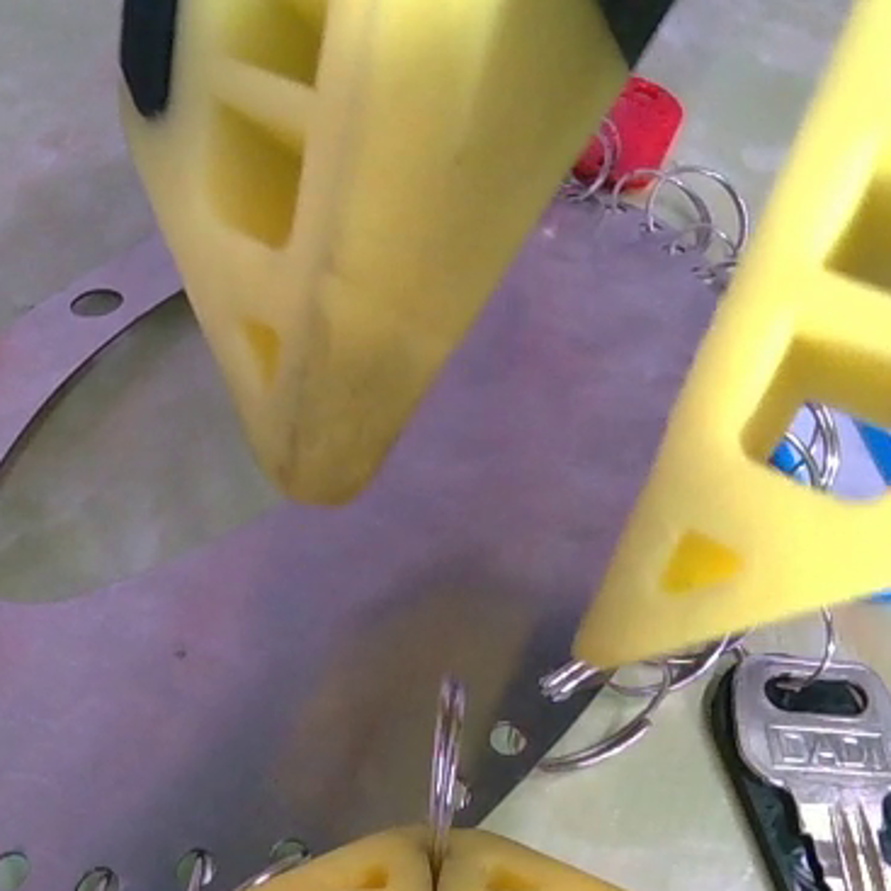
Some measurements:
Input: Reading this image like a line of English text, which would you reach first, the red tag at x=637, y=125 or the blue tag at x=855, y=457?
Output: the red tag
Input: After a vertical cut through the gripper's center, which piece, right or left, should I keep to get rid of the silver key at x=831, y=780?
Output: left
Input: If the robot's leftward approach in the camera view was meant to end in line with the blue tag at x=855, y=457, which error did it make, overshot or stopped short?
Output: overshot
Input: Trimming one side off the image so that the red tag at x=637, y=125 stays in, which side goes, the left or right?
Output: left
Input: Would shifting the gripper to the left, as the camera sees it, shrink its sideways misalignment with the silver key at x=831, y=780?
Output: no
